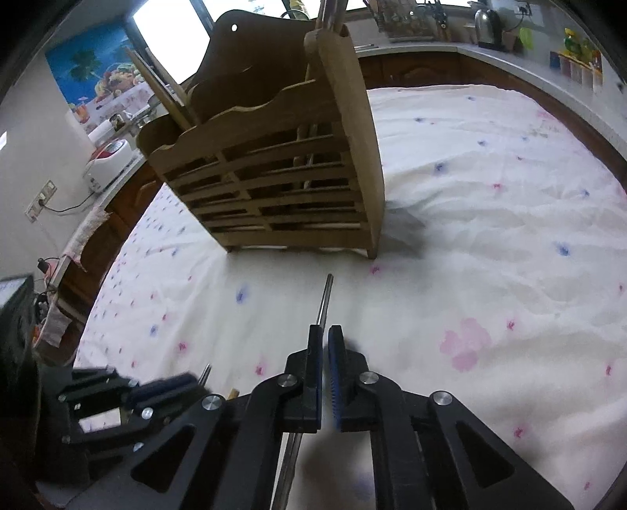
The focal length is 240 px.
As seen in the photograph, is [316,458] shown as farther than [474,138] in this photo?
No

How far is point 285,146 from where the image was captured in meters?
0.11

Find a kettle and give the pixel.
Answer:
[486,23]

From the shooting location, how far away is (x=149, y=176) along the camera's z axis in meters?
0.90

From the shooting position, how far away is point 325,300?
0.509ft

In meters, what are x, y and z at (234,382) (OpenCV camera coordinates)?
(-0.055, 0.075, 0.140)

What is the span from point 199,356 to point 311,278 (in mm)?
105

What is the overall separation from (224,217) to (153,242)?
0.701 ft

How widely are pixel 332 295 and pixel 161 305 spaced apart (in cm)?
18.0

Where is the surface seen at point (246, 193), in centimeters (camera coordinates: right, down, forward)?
(-4.6, -4.8, 14.5)

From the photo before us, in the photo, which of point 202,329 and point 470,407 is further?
point 202,329

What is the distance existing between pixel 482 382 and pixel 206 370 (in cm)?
17.6

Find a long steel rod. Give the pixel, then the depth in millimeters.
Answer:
[325,300], 155 millimeters

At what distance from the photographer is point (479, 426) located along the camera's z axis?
1.98 inches

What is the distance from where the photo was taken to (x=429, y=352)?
4.50 inches

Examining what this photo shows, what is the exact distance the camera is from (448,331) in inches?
4.58

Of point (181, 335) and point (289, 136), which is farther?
point (181, 335)

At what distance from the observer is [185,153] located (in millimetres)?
124

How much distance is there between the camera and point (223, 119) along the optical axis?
9.9cm
